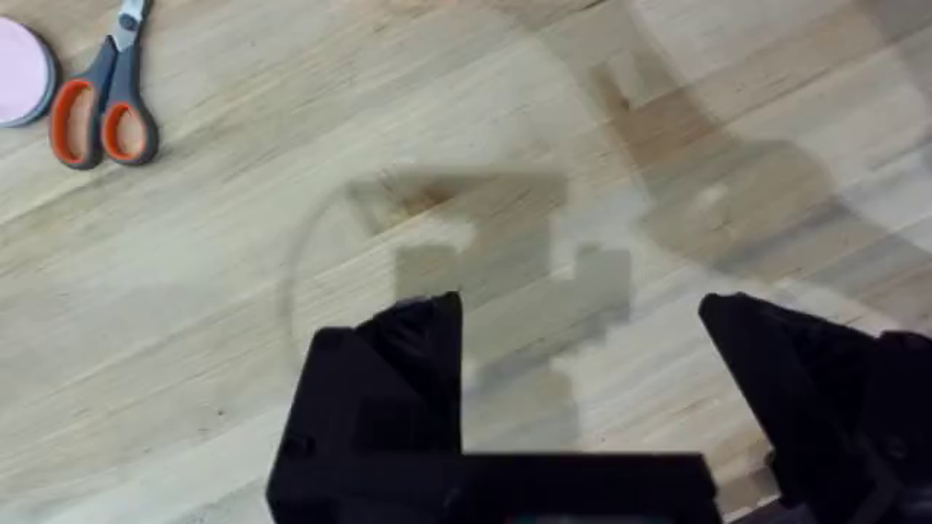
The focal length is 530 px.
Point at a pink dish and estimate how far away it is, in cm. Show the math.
Pixel: (22, 73)
Endpoints: (30, 29), (30, 121)
Span in the image = 121 - 29 = 92 px
Real span ~ 6.9 cm
Distance from the camera = focal length * real span / span in the image = 530 * 6.9 / 92 = 39.8 cm
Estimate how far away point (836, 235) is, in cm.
44.9
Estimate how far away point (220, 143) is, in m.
0.425
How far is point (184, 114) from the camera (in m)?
0.423
